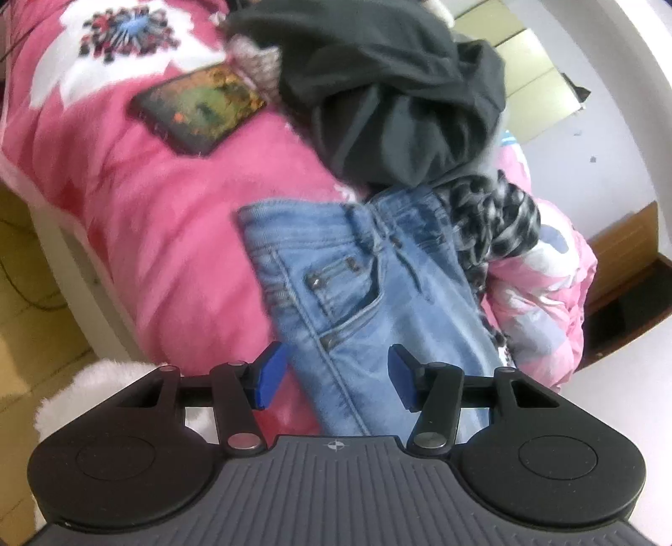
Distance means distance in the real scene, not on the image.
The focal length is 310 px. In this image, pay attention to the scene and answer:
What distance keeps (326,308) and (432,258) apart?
267 mm

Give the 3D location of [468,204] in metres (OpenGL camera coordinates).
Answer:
(0.186, 0.102, -0.416)

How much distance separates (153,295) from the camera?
0.164 m

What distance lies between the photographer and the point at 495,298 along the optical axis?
2.297 feet

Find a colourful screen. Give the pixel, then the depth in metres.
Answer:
(198,107), 0.202 metres

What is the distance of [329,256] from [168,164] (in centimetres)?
12.6

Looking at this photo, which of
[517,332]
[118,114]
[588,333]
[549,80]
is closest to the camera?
[118,114]

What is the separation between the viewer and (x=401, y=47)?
0.267m

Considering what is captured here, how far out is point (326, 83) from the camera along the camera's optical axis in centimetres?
27.7

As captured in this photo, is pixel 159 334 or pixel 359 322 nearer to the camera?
pixel 159 334

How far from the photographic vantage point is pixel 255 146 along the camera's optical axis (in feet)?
0.823

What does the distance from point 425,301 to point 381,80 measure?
0.237 metres

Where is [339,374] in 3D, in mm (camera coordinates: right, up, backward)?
(1, -59, -182)

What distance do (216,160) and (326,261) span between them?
10.6cm

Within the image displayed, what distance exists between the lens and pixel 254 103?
0.273 metres

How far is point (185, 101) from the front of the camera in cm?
19.2

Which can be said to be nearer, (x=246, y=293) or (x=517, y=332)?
(x=246, y=293)

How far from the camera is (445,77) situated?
29.7 cm
